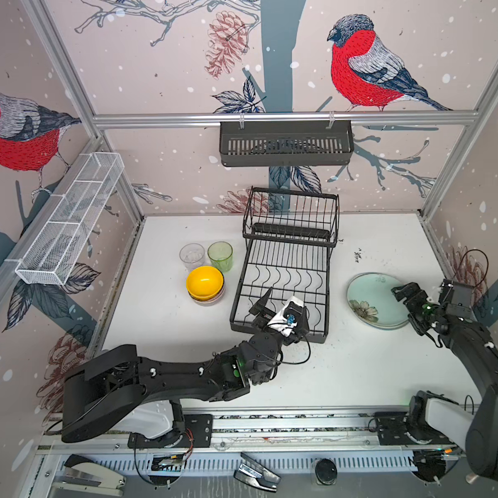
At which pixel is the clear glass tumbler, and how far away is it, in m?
(191, 255), 1.068 m
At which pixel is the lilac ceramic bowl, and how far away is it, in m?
(217, 297), 0.914 m
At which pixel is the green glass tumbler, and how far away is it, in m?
(220, 254), 1.058 m
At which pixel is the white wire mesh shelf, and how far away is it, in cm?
(74, 208), 81.8 cm
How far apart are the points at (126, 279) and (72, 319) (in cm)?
21.3
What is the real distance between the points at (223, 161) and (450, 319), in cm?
72.2
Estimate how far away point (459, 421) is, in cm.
53.3
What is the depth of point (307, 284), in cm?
99.4
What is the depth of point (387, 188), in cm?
119.8
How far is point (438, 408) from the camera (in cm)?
61.4
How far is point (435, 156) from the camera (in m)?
1.073
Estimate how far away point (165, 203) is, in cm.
123.8
